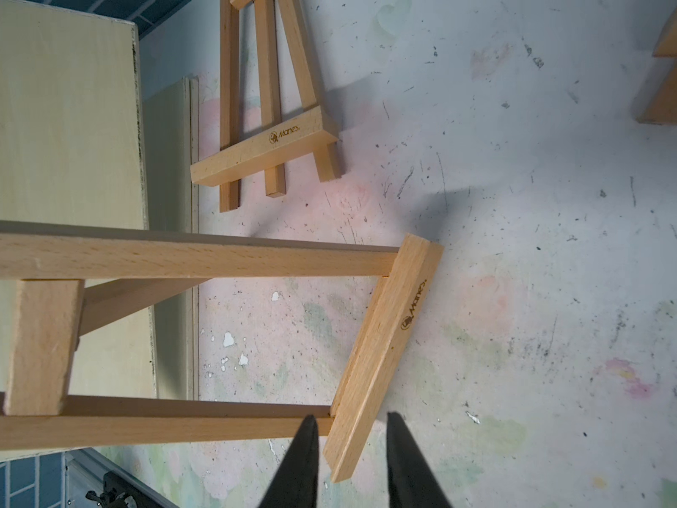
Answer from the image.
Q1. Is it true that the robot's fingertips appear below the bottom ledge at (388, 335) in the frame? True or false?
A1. True.

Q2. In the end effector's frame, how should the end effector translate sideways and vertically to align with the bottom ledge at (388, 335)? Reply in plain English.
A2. It's 30 millimeters to the right and 49 millimeters down in the gripper's frame.

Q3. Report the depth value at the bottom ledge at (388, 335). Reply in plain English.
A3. The depth is 208 millimeters.

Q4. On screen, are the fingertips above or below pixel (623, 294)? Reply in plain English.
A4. The fingertips appear below pixel (623, 294) in the camera image.

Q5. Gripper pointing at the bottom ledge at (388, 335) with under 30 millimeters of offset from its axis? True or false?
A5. False.

